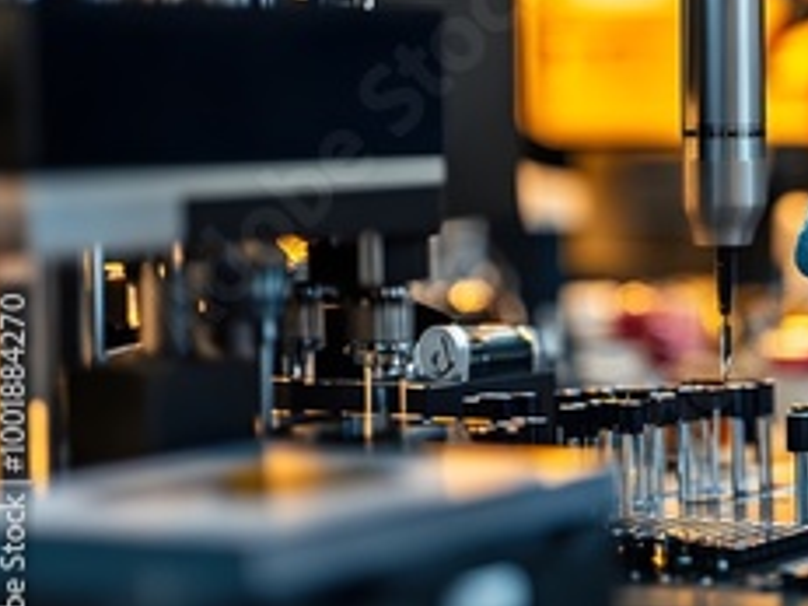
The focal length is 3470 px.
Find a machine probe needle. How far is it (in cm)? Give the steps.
Location: (725, 303)
Endpoints: (725, 250), (725, 380)
Size in the image = 380 - 250 = 130 px
Actual size: about 3.6 cm
Depth = focal length * actual size / size in the image = 3470 * 3.6 / 130 = 96.1 cm
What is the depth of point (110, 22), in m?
0.758
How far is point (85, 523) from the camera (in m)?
0.728
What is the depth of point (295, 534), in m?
0.705
